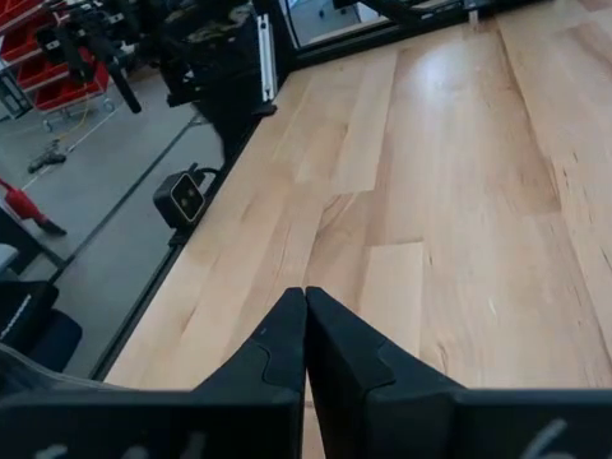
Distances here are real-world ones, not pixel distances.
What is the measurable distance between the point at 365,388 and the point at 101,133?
3.91 m

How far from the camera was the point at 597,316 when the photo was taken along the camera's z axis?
24.3 cm

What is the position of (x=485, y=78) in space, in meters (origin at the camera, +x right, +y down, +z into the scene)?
(0.199, -0.170, 0.485)

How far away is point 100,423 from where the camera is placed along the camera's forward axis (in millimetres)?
34

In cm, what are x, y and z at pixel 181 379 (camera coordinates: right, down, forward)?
(-9.0, 10.8, 29.2)

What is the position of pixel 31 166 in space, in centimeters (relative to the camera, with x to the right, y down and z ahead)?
(-220.7, -50.8, 312.1)

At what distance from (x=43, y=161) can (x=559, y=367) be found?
146.64 inches

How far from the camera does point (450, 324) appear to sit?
0.27 m

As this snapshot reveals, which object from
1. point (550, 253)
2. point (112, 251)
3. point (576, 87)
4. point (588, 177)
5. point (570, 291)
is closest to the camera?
point (570, 291)

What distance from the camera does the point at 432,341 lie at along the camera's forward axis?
0.26 metres

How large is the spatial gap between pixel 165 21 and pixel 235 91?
0.17 metres

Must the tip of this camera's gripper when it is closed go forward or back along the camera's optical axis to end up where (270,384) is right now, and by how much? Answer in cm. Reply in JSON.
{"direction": "back", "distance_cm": 5.1}

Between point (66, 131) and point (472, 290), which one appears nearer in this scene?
point (472, 290)

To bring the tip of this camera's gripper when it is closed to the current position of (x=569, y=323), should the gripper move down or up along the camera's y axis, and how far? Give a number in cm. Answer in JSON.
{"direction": "down", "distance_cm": 3.3}

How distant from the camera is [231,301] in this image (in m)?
0.34

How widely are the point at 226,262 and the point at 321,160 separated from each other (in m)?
0.16

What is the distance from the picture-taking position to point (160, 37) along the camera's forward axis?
720mm

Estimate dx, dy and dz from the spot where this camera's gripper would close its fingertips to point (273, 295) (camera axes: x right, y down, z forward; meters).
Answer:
(-0.026, 0.033, 0.218)

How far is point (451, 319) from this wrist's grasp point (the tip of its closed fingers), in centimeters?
18.5

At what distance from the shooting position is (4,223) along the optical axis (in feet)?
6.27

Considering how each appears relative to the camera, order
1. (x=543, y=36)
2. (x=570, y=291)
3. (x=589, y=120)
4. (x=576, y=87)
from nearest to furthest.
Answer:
(x=570, y=291)
(x=589, y=120)
(x=576, y=87)
(x=543, y=36)

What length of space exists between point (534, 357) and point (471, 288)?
5.7 cm

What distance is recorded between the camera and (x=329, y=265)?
1.096ft

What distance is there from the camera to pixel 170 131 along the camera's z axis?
9.416 ft

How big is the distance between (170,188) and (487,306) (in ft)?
1.00

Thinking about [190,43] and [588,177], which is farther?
[190,43]

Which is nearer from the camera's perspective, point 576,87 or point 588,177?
point 588,177
